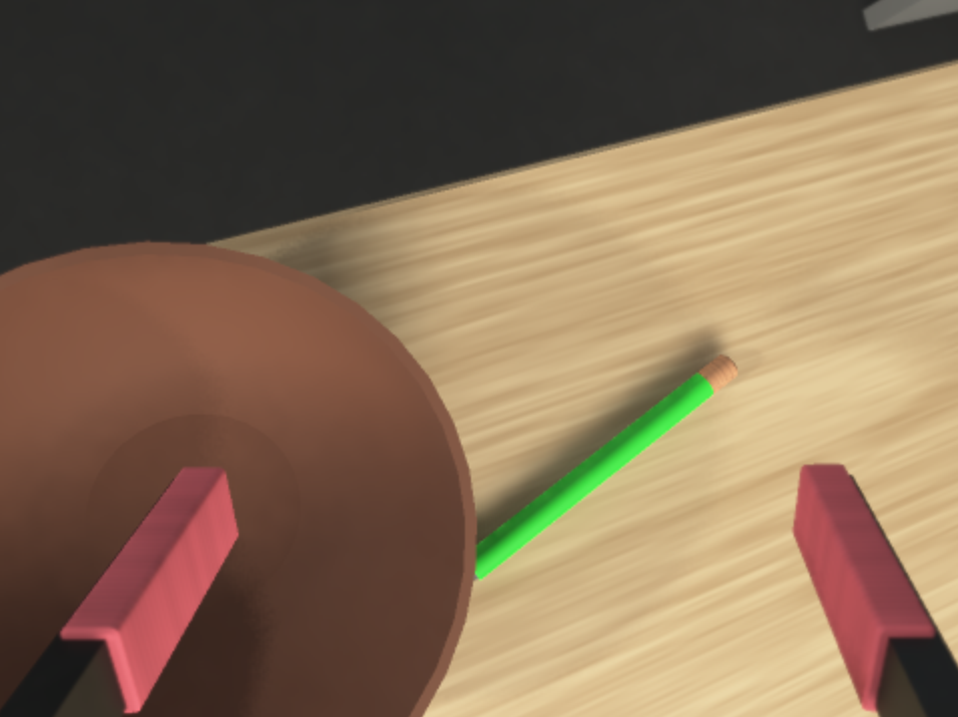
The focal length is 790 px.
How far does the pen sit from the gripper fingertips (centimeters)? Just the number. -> 12.3
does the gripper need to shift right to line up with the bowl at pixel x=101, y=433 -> No
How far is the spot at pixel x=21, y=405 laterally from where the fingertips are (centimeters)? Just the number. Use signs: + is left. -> 13.4
